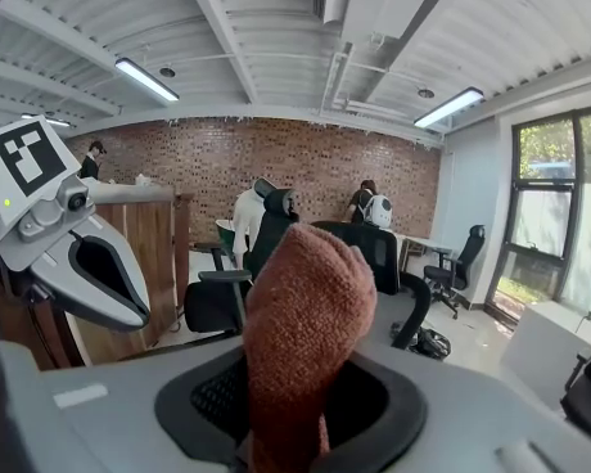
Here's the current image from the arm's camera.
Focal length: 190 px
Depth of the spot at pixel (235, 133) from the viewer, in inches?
116.5 inches
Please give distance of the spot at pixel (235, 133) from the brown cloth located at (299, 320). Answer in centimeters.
353.5 centimeters
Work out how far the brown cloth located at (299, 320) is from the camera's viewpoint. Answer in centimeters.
6.8 centimeters
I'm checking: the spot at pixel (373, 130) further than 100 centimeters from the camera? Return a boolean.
true
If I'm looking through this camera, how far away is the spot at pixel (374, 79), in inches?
80.6 inches
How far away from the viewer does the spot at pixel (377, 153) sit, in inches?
118.5 inches
